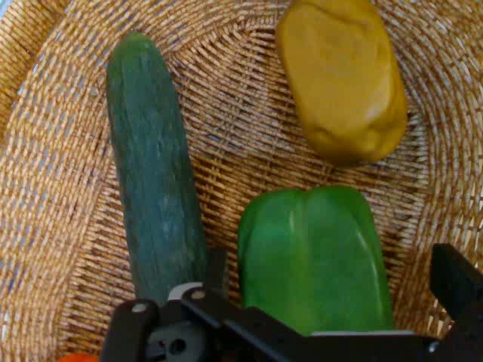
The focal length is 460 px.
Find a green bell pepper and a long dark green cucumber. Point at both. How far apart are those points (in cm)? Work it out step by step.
Green bell pepper: pixel (313, 256), depth ≈ 19.3 cm
Long dark green cucumber: pixel (155, 173), depth ≈ 22.7 cm
Difference in the image plane ≈ 8.2 cm
Depth difference = 22.7 - 19.3 = 3.4 cm
Straight-line distance = √(difference in the image plane² + depth difference²) = √(8.2² + 3.4²) = 8.9 cm
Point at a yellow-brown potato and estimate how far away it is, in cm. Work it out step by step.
Position in the image: (343, 75)
Edge pixels: (292, 93), (397, 61)
Size in pixels = √((397 - 292)² + (93 - 61)²) = 110 px
Actual size ≈ 4.6 cm
Distance from the camera = focal length × actual size / size in pixels = 460 × 4.6 / 110 = 19.2 cm
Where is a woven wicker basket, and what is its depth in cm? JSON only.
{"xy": [59, 188], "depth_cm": 26.0}
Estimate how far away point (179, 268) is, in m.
0.22
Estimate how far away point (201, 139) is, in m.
0.27
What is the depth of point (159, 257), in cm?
22.0
